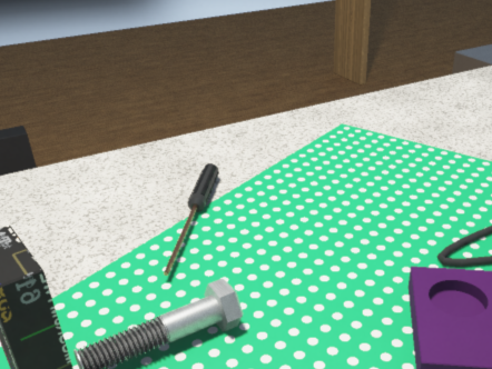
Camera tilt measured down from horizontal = 28°
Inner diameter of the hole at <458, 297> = 32 millimetres
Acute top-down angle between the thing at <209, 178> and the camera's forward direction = 10°
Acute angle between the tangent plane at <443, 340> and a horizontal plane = 0°
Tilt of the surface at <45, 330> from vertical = 0°
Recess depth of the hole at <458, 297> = 8 millimetres
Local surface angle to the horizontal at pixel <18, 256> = 0°
